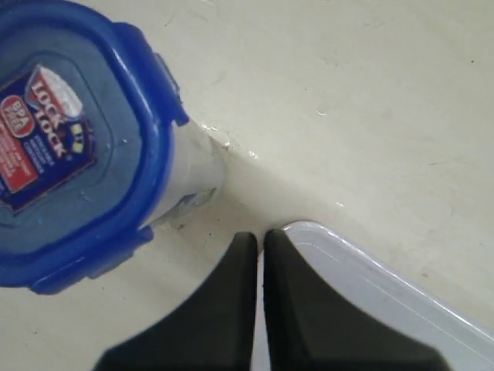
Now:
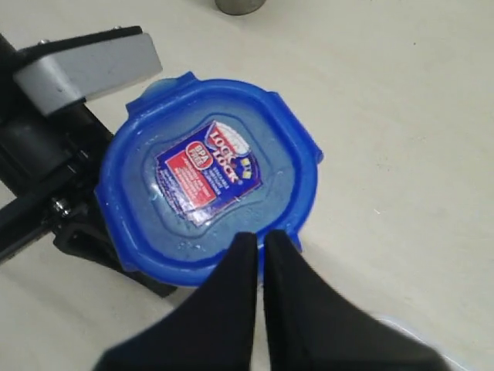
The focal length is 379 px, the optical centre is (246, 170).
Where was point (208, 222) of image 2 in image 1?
[28, 209]
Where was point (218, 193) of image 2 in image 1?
[41, 171]
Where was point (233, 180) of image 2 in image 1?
[60, 154]
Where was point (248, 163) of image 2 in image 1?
[79, 131]
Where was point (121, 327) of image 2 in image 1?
hidden
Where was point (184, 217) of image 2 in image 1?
[0, 200]
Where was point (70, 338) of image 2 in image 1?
out of view
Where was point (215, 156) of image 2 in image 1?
[38, 119]
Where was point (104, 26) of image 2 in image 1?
out of view
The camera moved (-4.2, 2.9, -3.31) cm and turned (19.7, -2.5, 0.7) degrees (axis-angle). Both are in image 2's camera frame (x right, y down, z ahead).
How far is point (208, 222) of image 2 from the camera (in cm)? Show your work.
Same point in image 1: (28, 209)
Lens distortion: small
With the camera's turn undone = (28, 209) rotated by (-19.7, 2.5, -0.7) degrees = (30, 351)
Parallax in x = 30 - 208 = -178 px
Pixels from centre = 30 - 246 = -216 px
Depth = (focal length · move right - pixels from centre · move ahead) / parallax = (379 · (-4.2) - (-216) · (-3.31)) / (-178) = (-1591.8 - 714.96) / (-178) = -2306.76 / (-178) = 13.0 cm
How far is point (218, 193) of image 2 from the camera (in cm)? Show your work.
Same point in image 1: (41, 171)
Lens distortion: small
With the camera's turn undone = (41, 171) rotated by (-19.7, 2.5, -0.7) degrees = (51, 308)
Parallax in x = 51 - 218 = -167 px
Pixels from centre = 51 - 246 = -195 px
Depth = (focal length · move right - pixels from centre · move ahead) / parallax = (379 · (-4.2) - (-195) · (-3.31)) / (-167) = (-1591.8 - 645.45) / (-167) = -2237.25 / (-167) = 13.4 cm
